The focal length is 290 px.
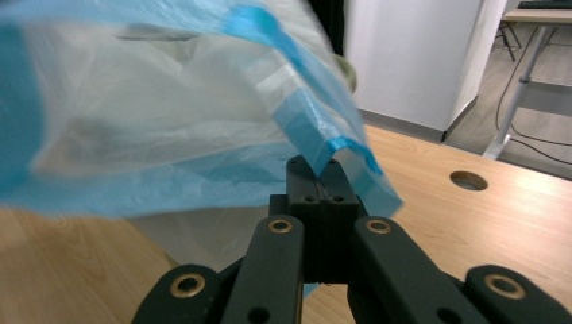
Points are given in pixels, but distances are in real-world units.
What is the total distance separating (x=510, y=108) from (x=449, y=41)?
490 millimetres

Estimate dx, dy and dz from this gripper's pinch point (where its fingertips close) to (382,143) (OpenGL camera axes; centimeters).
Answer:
(16.6, 3.9, -41.6)

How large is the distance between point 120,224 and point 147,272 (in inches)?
3.82

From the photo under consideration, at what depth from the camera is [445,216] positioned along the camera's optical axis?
14.41 inches

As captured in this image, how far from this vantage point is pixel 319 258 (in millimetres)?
80

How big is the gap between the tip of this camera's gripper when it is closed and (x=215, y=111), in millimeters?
69

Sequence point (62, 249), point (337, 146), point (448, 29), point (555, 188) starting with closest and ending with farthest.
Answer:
1. point (337, 146)
2. point (62, 249)
3. point (555, 188)
4. point (448, 29)

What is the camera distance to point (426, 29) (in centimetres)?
157.4

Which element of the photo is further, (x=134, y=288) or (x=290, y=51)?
(x=134, y=288)

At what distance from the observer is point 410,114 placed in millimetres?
1830

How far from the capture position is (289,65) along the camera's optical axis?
0.353ft

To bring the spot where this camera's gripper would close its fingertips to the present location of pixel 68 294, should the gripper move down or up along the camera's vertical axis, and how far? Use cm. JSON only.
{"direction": "down", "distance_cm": 12.6}

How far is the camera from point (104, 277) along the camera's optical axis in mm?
306

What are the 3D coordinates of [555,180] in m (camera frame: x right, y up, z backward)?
(0.391, -0.027, -0.422)

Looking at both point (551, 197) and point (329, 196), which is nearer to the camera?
point (329, 196)

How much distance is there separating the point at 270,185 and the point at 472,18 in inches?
69.12

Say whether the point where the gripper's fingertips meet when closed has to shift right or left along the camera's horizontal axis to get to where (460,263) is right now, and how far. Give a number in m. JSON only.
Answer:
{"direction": "right", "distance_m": 0.175}

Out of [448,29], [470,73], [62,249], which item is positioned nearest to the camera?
[62,249]

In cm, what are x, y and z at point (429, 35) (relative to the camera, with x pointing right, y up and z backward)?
(78.2, 68.1, -157.9)

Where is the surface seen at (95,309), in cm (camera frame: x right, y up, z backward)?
(-18.0, -14.0, -27.5)

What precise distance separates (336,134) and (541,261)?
34.4 cm

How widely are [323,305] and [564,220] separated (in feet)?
1.052

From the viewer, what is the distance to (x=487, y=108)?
2142 millimetres

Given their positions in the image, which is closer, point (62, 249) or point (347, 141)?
point (347, 141)

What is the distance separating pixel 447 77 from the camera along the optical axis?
5.327 ft

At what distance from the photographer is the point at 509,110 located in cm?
156.7

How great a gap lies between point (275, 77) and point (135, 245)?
317 millimetres
